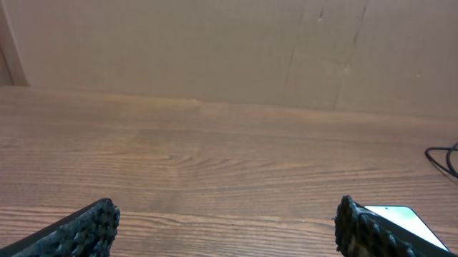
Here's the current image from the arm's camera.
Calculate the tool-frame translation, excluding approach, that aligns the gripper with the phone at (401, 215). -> 9.2 in right; 6.7 in down
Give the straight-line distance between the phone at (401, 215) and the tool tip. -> 13.0 in
